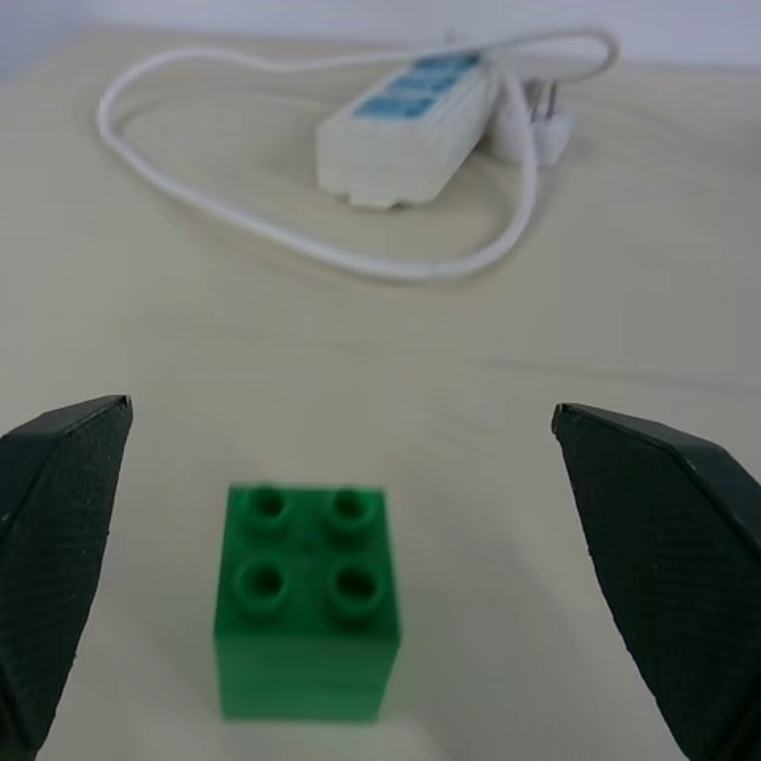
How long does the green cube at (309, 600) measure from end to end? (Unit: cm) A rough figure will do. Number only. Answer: 5
